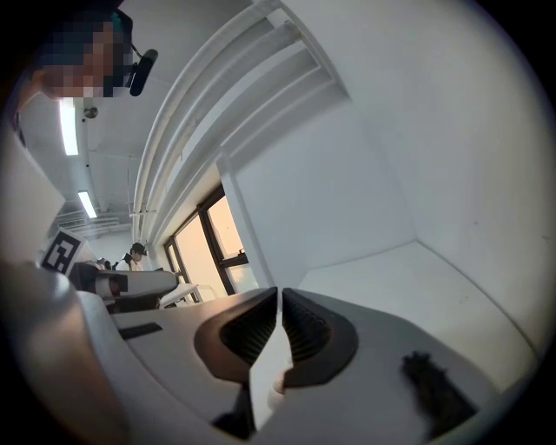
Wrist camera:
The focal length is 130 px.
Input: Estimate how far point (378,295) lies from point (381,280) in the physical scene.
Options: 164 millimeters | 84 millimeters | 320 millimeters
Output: 84 millimeters
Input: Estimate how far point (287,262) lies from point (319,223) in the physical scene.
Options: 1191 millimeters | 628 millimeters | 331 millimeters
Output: 331 millimeters
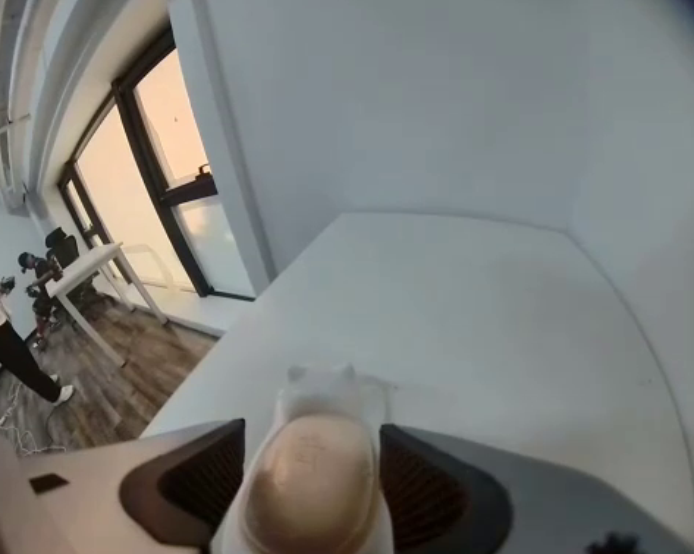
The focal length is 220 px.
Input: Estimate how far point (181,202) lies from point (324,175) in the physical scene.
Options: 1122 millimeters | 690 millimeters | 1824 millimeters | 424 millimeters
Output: 1122 millimeters
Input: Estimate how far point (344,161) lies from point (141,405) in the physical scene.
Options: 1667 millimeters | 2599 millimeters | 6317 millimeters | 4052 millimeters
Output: 1667 millimeters
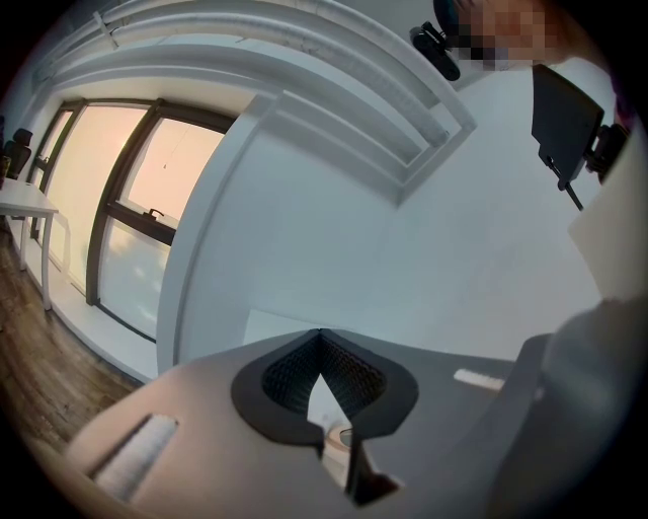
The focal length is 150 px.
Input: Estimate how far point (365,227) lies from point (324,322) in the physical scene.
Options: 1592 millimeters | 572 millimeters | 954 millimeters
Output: 572 millimeters
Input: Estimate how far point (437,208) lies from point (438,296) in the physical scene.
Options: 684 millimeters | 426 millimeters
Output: 426 millimeters
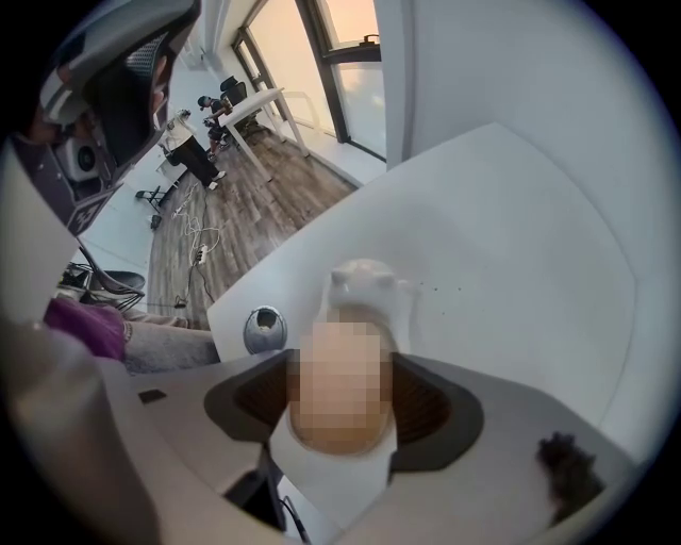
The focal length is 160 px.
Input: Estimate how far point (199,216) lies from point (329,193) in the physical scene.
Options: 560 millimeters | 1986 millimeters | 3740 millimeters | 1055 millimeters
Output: 1986 millimeters
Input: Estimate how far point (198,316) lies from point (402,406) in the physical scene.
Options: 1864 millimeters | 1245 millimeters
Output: 1864 millimeters
